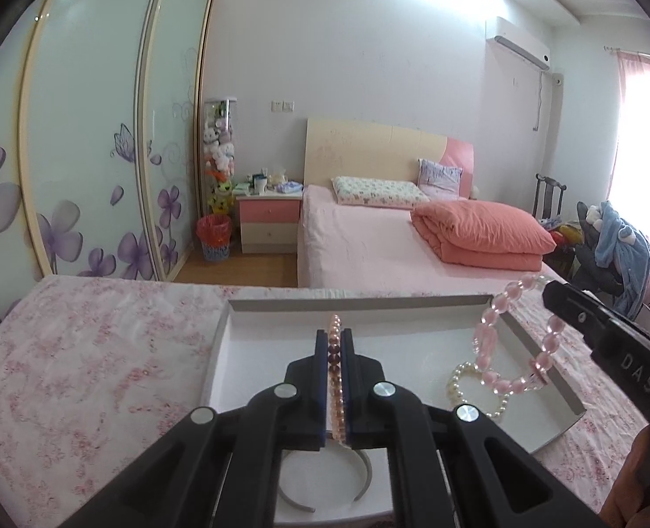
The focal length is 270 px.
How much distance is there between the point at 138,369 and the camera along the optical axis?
20.3cm

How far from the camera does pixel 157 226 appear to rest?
1385 mm

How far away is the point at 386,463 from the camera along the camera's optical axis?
15.4 centimetres

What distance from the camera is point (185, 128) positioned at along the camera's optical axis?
5.250 feet

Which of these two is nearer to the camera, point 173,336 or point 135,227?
point 173,336

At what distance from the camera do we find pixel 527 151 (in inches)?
82.36

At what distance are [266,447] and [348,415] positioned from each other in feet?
0.090

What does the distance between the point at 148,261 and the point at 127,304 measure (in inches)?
51.05

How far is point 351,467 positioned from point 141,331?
0.259 m

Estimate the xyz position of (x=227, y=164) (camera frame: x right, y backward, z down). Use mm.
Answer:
(-727, -1827, -746)

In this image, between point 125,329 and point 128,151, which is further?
point 128,151

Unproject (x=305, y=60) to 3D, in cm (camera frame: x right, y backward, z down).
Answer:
(-16.2, -165.4, -158.5)

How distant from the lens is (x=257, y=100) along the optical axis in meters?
1.779

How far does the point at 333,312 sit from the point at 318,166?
1.908 meters

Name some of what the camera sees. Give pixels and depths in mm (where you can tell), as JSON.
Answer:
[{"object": "folded salmon-coloured quilt", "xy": [484, 232], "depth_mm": 1048}, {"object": "plain grey open bangle", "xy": [291, 495]}, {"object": "pink sheet", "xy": [370, 249], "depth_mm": 1192}, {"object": "shallow white rectangular cardboard tray", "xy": [265, 337], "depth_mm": 264}]

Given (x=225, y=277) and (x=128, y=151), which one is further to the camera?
(x=225, y=277)

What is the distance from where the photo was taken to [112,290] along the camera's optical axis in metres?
0.306

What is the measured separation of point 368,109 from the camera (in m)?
1.890
